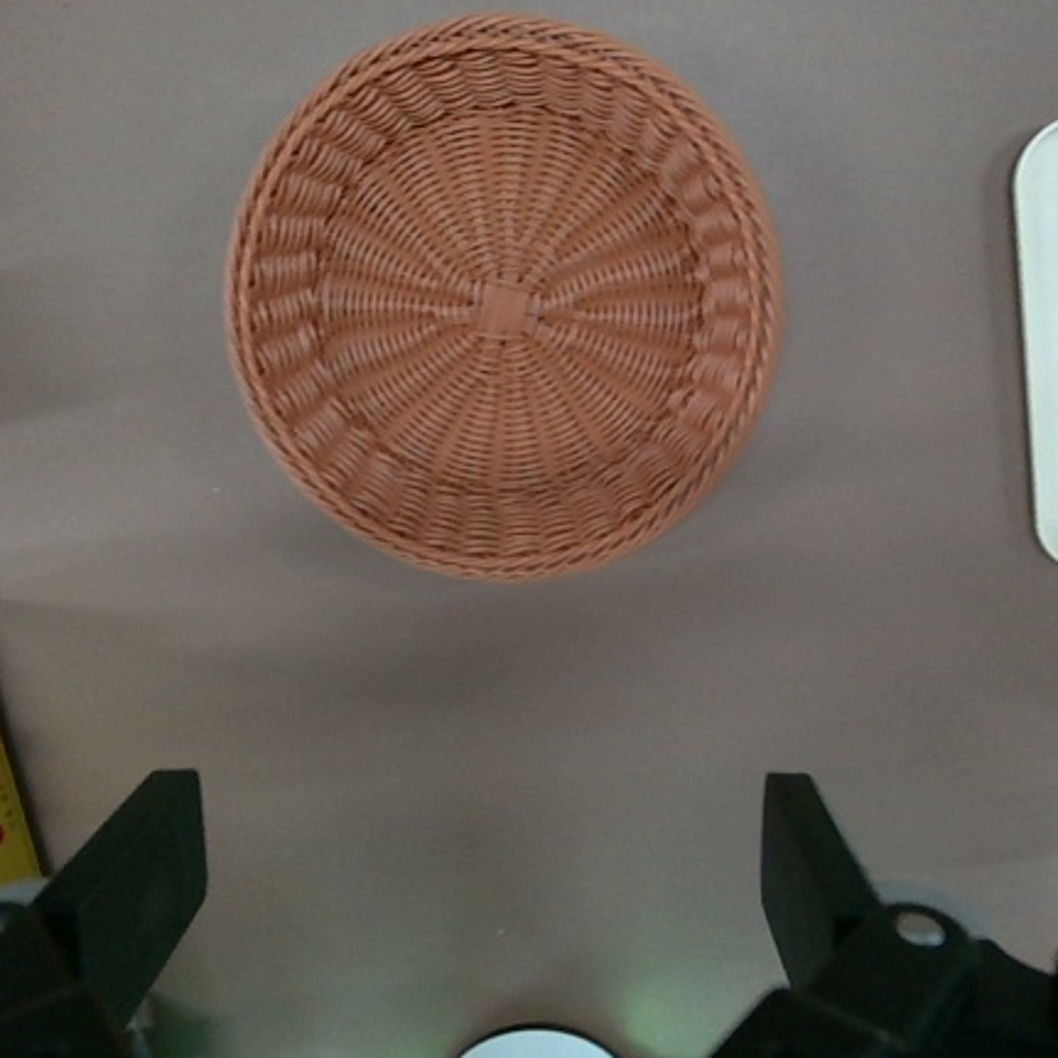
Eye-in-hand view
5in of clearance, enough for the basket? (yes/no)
No

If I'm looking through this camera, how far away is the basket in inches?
Approx. 21.2in

